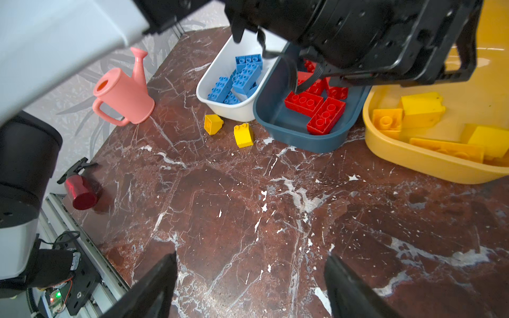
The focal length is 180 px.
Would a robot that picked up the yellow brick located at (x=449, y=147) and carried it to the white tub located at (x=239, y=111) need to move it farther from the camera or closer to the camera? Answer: Farther
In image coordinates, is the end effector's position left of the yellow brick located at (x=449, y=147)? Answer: Yes
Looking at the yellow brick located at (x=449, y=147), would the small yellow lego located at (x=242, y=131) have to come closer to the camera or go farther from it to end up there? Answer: Closer
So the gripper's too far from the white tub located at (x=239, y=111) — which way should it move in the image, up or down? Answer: Up
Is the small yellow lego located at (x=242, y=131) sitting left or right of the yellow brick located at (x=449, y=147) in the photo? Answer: Left
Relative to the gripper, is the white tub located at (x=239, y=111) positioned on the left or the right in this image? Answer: Left
